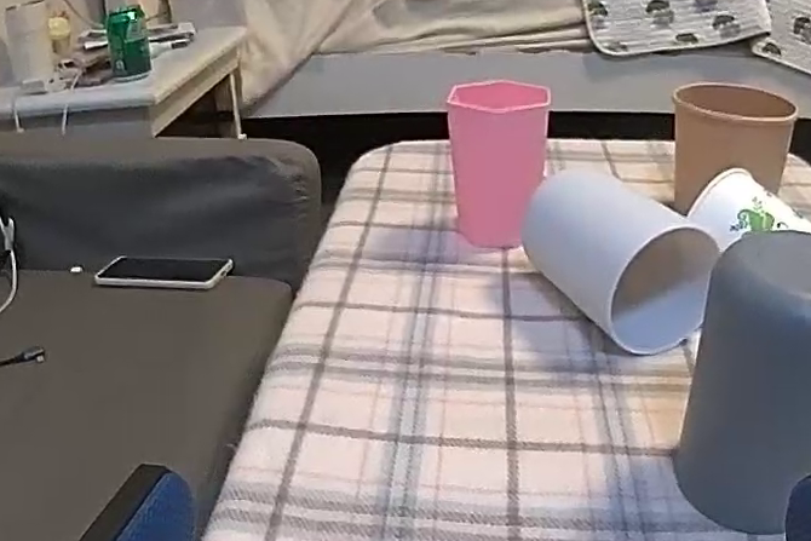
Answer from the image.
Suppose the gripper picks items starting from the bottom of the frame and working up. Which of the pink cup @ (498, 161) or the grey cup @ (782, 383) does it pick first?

the grey cup

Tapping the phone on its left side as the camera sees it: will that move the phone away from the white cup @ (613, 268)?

no

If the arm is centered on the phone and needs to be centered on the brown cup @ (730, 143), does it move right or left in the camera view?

right

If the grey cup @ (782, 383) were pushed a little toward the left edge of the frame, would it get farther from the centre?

no

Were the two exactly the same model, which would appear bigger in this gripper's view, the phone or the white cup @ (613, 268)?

the white cup

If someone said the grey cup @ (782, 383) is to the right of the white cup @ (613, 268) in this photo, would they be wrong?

no

